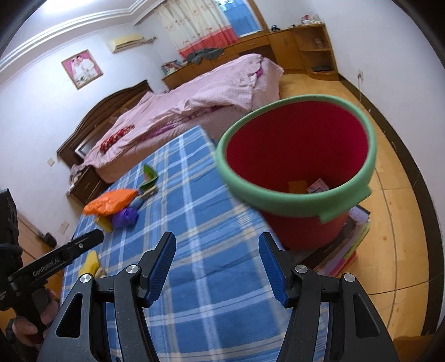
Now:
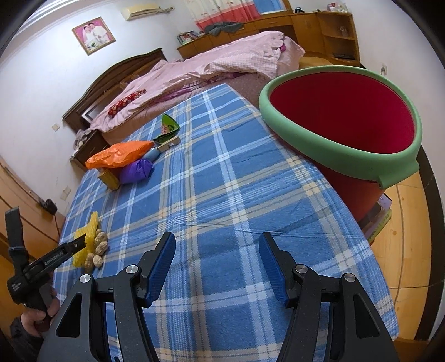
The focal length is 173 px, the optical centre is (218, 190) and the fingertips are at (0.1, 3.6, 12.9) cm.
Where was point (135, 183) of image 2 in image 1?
[125, 228]
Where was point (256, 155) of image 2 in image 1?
[212, 205]
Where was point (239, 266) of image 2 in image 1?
[195, 293]
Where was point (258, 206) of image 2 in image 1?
[210, 248]
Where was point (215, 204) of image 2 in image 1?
[181, 247]
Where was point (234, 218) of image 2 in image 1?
[193, 258]
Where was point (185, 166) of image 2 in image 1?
[161, 215]
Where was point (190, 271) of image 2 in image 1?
[165, 296]
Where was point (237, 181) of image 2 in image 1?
[197, 228]
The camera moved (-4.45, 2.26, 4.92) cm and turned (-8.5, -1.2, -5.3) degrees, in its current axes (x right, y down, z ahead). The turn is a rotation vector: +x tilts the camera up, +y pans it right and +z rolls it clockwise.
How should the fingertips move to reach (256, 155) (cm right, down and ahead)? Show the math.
Same point in image 1: (212, 205)
Lens distortion: small
Without the rotation = (212, 205) rotated by (8.5, 1.2, 5.3) degrees = (215, 179)
Parallax in x = 215 - 256 = -41 px
Pixels from centre = 215 - 218 = -3 px
Depth = (focal length * move right - pixels from centre * move ahead) / parallax = (173 * (-4.45) - (-3) * 4.92) / (-41) = (-769.85 - (-14.76)) / (-41) = -755.09 / (-41) = 18.4 cm
Right of the camera ~ 4.2 cm
Down from the camera ~ -3.8 cm
Offset = (right, down, depth) - fingertips = (4.2, -3.8, 18.4) - (0.1, 3.6, 12.9) = (4.1, -7.4, 5.5) cm
If I closed now, would that point be between the fingertips? no
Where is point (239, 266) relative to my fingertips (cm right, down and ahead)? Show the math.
Same point in image 1: (195, 293)
Lens distortion: too large to triangulate
Depth by eye ~ 12.0 cm
Right of the camera ~ 1.6 cm
Down from the camera ~ 5.7 cm
Offset = (right, down, depth) - fingertips = (1.6, 5.7, 12.0) - (0.1, 3.6, 12.9) = (1.5, 2.1, -0.9) cm
If I closed now, would that point be between the fingertips? maybe
